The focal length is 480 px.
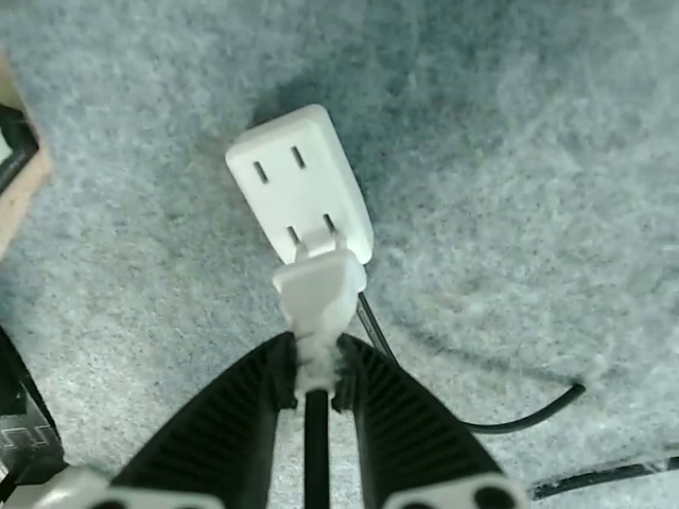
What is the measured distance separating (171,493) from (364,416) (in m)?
0.039

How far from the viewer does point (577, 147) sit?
0.481 feet

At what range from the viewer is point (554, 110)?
14.2cm

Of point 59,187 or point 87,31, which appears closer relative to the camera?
point 87,31

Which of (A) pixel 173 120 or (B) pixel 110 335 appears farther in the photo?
(B) pixel 110 335

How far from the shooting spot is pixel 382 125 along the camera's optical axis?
0.146 meters

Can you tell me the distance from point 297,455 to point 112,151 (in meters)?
0.148

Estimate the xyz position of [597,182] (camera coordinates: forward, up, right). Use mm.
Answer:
(151, 23, 78)

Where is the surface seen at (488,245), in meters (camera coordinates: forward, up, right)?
(0.164, 0.003, 0.047)

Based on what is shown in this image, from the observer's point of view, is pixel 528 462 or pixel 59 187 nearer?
pixel 59 187

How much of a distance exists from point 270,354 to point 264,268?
0.207 ft

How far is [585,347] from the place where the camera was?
0.182 metres

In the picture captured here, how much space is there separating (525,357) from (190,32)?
16.1cm

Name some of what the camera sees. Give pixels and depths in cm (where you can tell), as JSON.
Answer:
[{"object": "white two-prong plug", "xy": [317, 288]}, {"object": "white outlet block", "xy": [300, 180], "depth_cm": 13.8}]

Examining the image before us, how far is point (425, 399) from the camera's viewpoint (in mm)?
100

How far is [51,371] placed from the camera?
19.9 cm

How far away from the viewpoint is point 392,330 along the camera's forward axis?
0.183 meters

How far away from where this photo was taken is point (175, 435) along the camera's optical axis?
0.087m
